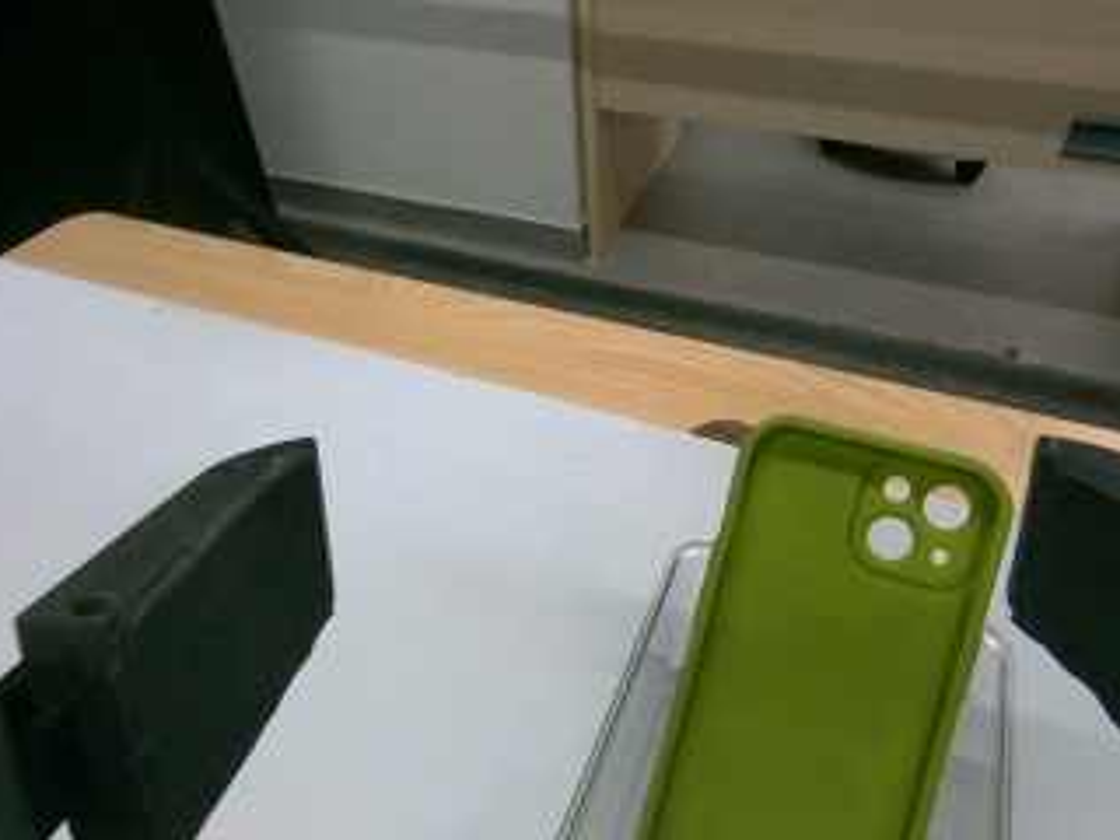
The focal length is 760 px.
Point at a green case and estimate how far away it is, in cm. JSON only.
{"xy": [834, 642], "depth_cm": 21.9}
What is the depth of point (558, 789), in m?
0.255
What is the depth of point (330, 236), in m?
1.746
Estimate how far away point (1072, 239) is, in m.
1.644
